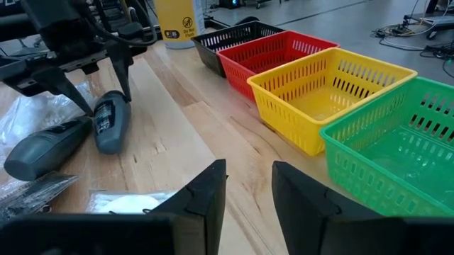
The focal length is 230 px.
### For alignment with the green tray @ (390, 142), what lateral step should the arm take in inches? Return JSON. Count right as positive.
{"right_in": 6.6}

### Along the approach direction, how far must the gripper still advance to reach the green tray in inches? Return JSON.
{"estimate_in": 5.2}

